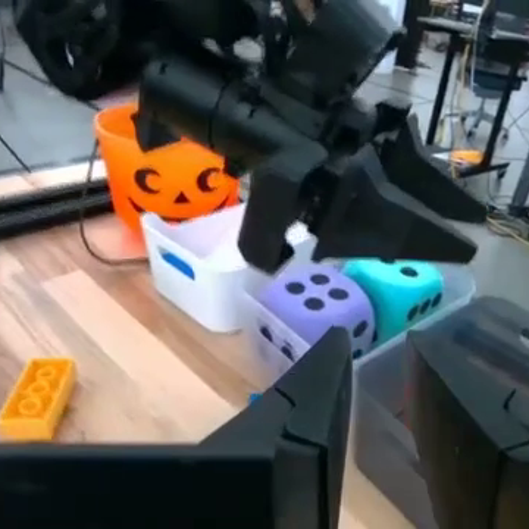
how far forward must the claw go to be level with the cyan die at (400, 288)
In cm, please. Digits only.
29.5

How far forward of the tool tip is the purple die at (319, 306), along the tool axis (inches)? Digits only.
10.0

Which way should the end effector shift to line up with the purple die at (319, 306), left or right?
left

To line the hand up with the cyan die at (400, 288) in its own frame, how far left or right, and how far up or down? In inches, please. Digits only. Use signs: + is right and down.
[1.8, 4.4]

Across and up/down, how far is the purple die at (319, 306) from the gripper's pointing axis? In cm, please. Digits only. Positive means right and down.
[-2.4, 10.8]

